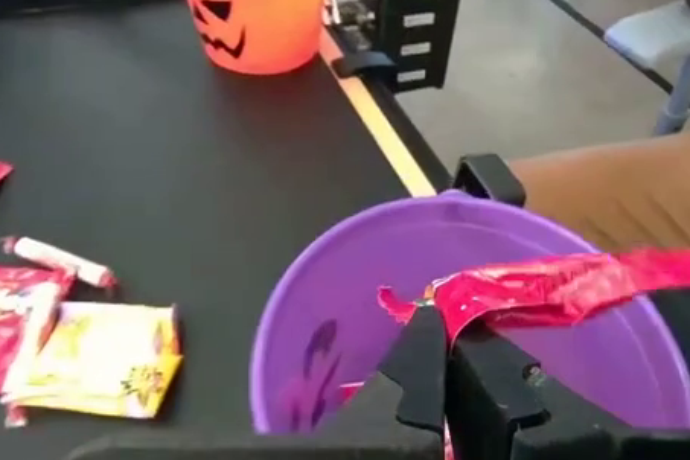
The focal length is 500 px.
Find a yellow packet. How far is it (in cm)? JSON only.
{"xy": [108, 358], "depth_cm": 25.5}
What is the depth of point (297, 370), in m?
0.195
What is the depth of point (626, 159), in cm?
66.7
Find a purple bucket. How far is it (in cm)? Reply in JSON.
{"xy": [424, 238], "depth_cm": 21.3}
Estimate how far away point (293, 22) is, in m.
0.422
